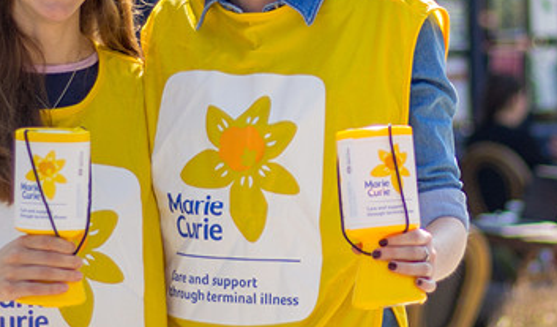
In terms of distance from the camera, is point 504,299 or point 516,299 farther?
point 504,299

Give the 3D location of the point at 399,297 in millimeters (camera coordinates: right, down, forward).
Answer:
(183, 202, 2303)

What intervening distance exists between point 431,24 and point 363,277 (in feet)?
1.68

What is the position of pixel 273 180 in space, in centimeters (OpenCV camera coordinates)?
(-1, 3, 252)

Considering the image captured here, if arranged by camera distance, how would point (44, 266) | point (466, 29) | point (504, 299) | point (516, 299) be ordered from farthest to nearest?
point (466, 29)
point (504, 299)
point (516, 299)
point (44, 266)

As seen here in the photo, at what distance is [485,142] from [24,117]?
6762mm

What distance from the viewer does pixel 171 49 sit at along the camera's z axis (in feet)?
8.75

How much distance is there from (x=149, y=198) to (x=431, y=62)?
0.53 metres

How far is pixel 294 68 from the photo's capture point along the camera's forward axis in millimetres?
2548

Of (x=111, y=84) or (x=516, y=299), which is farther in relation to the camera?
(x=516, y=299)

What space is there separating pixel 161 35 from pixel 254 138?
0.32 m

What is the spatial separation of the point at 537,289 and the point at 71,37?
337 centimetres

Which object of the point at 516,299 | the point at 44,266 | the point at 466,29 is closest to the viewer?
the point at 44,266

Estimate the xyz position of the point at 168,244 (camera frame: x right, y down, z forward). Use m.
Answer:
(-0.19, 0.14, 2.57)

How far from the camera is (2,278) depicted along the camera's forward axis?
2.23 metres

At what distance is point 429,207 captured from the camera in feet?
8.34

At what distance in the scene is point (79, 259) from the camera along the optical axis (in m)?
2.26

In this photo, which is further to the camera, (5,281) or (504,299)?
(504,299)

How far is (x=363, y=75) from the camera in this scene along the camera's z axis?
99.3 inches

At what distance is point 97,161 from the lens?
2.51 m

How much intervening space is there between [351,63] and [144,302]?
0.52 metres

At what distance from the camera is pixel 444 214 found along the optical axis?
253 cm

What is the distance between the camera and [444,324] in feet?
21.3
